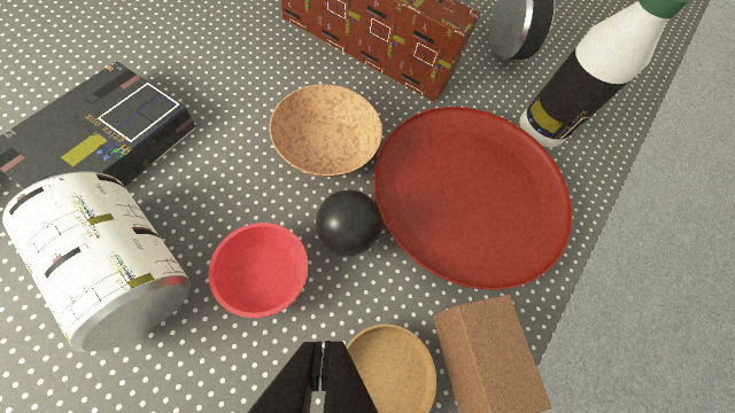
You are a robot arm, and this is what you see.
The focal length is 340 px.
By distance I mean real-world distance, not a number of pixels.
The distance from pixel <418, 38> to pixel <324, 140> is 139 millimetres.
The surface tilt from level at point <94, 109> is 0°.
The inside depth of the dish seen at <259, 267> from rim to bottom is 22 millimetres.
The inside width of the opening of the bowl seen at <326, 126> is 102 millimetres.
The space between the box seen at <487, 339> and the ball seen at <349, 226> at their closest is 76 millimetres.
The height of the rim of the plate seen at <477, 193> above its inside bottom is 12 millimetres.
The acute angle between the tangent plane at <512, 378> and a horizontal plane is 0°.
